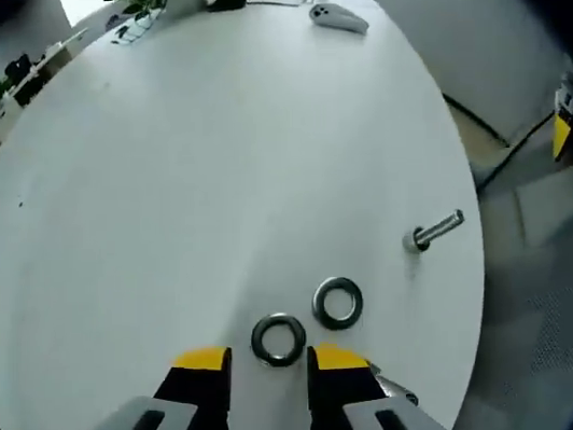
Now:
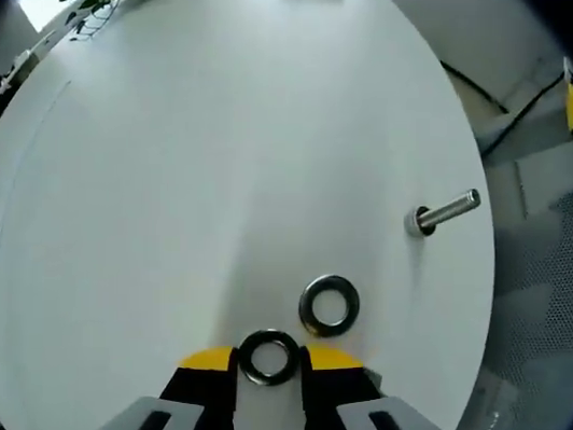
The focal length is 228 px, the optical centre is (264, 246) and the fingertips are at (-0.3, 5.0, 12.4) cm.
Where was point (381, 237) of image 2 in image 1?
[383, 250]
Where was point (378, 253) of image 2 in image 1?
[380, 263]
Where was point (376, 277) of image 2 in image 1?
[376, 284]
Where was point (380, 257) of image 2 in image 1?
[381, 266]
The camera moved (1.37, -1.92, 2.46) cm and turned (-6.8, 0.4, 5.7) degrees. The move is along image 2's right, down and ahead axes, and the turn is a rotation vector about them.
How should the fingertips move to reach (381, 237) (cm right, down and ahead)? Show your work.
Match in image 1: (383, 250)
Lens distortion: large, but it mostly cancels out here
With the camera's turn undone = (383, 250) rotated by (6.8, -0.4, -5.7) degrees = (380, 211)
Shift in y = 211 - 237 = -26 px
Pixels from centre = 211 - 246 = -35 px
Depth = (focal length · move down - pixels from centre · move ahead) / shift = (228 · (-1.92) - (-35) · 2.46) / (-26) = (-437.76 - (-86.1)) / (-26) = -351.66 / (-26) = 13.5 cm
Right of the camera ≈ 7.6 cm
Down from the camera ≈ -0.6 cm
Offset = (right, down, depth) - fingertips = (7.6, -0.6, 13.5) - (-0.3, 5.0, 12.4) = (7.9, -5.6, 1.1) cm
Is that point where the fingertips would close? no
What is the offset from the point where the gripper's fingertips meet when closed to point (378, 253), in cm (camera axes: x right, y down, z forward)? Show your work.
Match in image 1: (380, 263)
Lens distortion: large, but it mostly cancels out here
With the camera's turn undone = (380, 263) rotated by (6.8, -0.4, -5.7) degrees = (378, 224)
Shift in y = 224 - 253 = -29 px
Pixels from centre = 224 - 246 = -22 px
Depth = (focal length · move down - pixels from centre · move ahead) / shift = (228 · (-1.92) - (-22) · 2.46) / (-29) = (-437.76 - (-54.12)) / (-29) = -383.64 / (-29) = 13.2 cm
Right of the camera ≈ 7.2 cm
Down from the camera ≈ 0.5 cm
Offset = (right, down, depth) - fingertips = (7.2, 0.5, 13.2) - (-0.3, 5.0, 12.4) = (7.5, -4.5, 0.8) cm
Is that point where the fingertips would close? no
